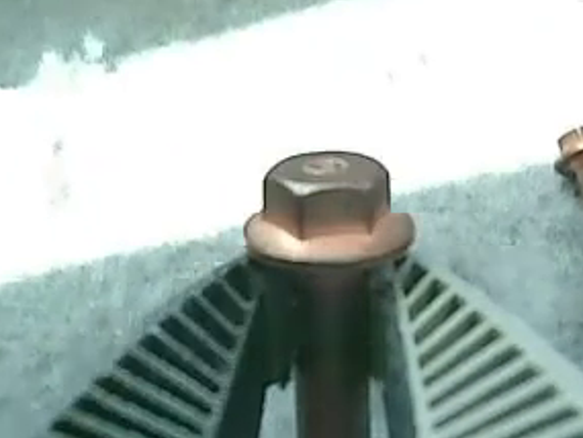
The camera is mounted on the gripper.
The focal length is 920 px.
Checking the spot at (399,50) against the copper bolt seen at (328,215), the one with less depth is the copper bolt seen at (328,215).
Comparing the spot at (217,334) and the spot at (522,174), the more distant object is the spot at (522,174).
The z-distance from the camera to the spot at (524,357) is 3.9 inches.
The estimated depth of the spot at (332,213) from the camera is 4.7 inches.
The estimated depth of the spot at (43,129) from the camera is 13.0 inches.
